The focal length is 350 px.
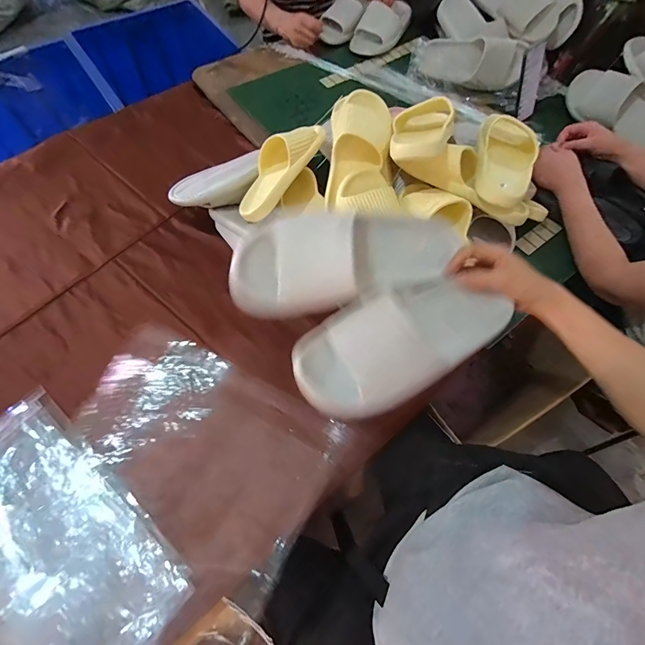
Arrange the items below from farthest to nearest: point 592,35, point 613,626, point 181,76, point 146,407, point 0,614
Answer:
point 181,76 → point 592,35 → point 0,614 → point 146,407 → point 613,626

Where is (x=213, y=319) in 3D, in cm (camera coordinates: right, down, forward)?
(-20.1, -0.5, 64.5)

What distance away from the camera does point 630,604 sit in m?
0.19

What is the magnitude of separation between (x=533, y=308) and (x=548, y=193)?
0.48 metres

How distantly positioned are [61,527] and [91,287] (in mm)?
404

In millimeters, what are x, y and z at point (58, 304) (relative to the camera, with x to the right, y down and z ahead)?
(-495, -33, 654)

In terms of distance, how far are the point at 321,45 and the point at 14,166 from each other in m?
0.89

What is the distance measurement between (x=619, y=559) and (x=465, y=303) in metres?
0.29

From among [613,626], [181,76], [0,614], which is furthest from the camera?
[181,76]

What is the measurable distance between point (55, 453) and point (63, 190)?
0.57 meters

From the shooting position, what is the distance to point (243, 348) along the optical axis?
0.61 meters

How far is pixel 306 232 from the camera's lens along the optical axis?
1.285ft

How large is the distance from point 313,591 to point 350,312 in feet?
1.23

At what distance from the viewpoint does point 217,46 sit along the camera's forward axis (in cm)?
145.5

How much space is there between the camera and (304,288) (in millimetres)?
390

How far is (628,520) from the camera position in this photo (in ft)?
0.78

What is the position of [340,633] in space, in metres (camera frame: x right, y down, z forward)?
(0.023, 0.393, 0.442)

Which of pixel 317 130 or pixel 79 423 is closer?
pixel 79 423

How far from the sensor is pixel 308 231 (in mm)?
391

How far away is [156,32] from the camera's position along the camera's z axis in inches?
53.59

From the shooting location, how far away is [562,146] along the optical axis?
0.75 meters

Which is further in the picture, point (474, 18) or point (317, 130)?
point (474, 18)

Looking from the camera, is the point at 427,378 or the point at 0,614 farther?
the point at 0,614
